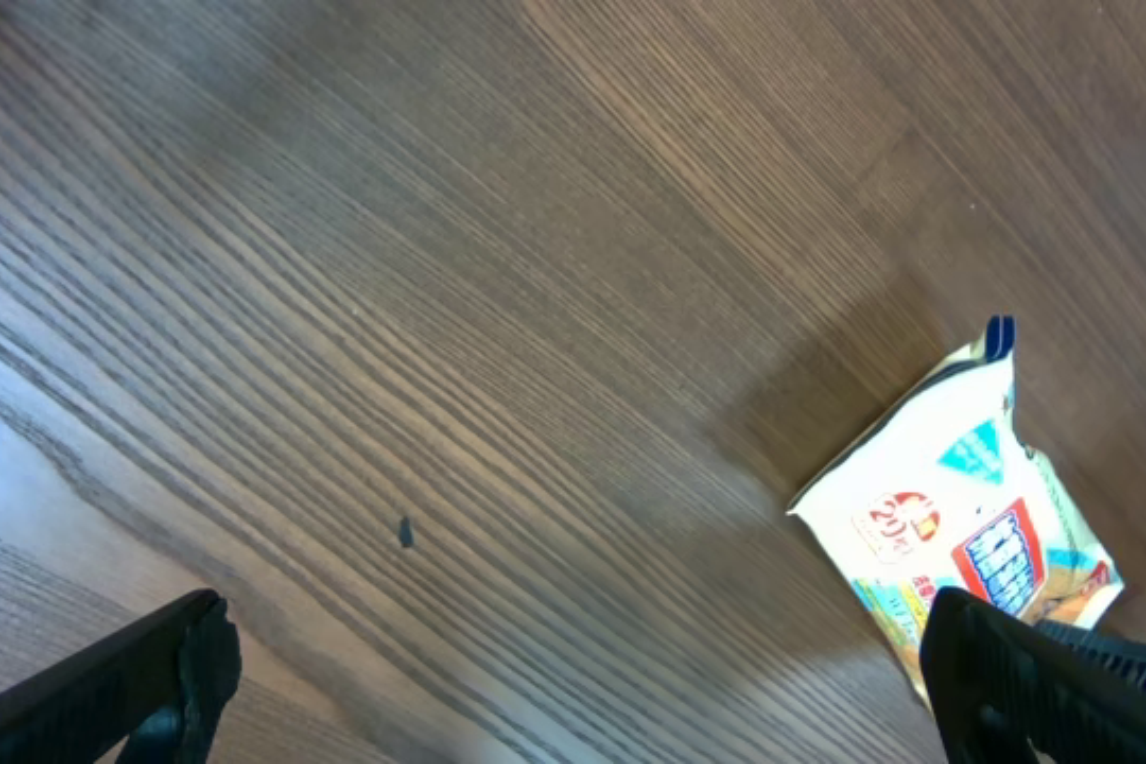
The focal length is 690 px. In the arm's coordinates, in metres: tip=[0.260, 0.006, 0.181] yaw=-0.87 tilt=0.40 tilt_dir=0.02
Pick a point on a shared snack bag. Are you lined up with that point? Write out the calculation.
Shared snack bag: at (934, 510)
Going straight down, the gripper lands at: (455, 398)
Error right in the image ≈ 0.229 m
Error up in the image ≈ -0.061 m
Image right, in the arm's axes = (cos(yaw), sin(yaw)) = (cos(-0.87), sin(-0.87)) = (0.645, -0.764)
Image up, in the arm's axes = (-sin(yaw), cos(yaw)) = (0.764, 0.645)
Move = error right × image right + error up × image up = 0.229 × (0.645, -0.764) + (-0.061) × (0.764, 0.645) = (0.101, -0.214) m
Goal = tip + move = (0.260, 0.006) + (0.101, -0.214) = (0.361, -0.208) m
Distance to move = √(0.101² + (-0.214)²) = 0.237 m
Lined up (within 0.02 m)? 0.237 ≥ 0.02, so no
